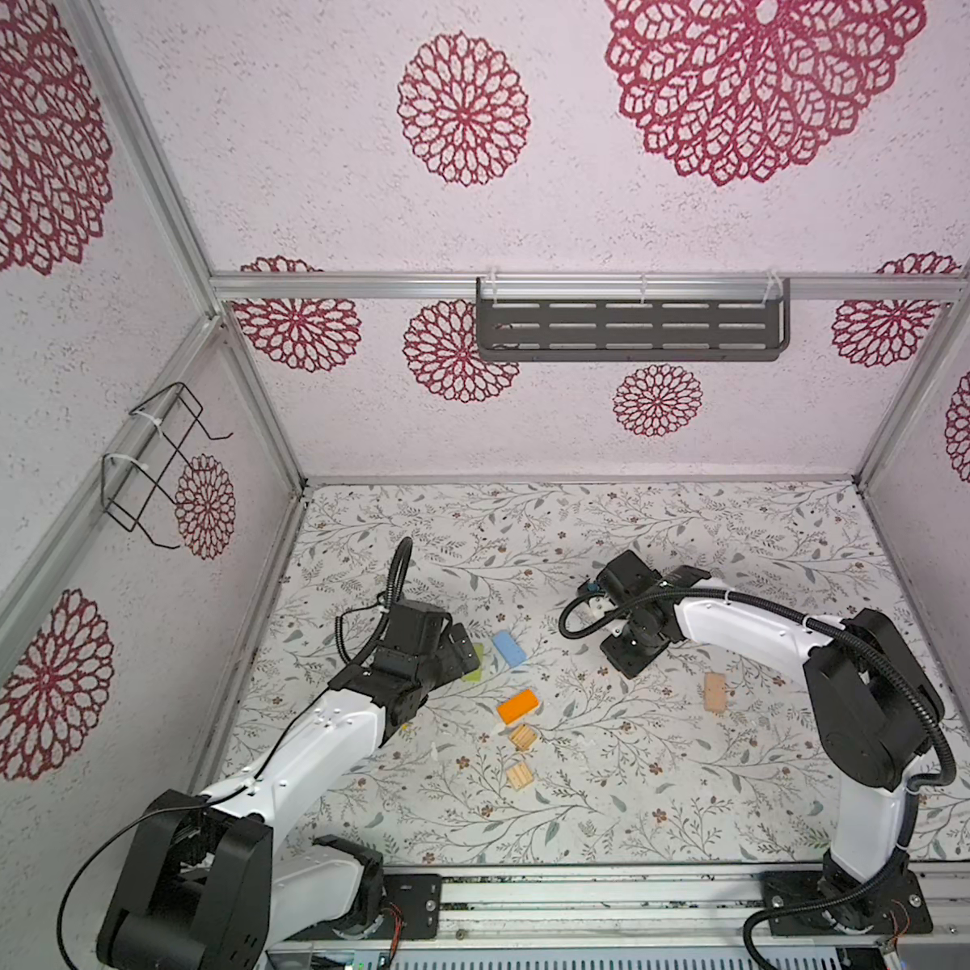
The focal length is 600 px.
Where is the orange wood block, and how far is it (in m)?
(511, 710), 0.926 m
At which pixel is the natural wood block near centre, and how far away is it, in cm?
(523, 737), 88.4 cm
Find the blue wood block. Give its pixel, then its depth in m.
(512, 651), 0.983 m
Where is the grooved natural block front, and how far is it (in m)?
(520, 775), 0.851 m
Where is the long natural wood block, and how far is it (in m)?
(714, 682), 0.948 m
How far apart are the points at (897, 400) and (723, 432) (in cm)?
31.8
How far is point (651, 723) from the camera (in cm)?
90.9
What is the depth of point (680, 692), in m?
0.945
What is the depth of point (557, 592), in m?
1.068
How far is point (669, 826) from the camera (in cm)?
82.2
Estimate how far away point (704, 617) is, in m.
0.641
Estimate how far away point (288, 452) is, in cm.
120.6
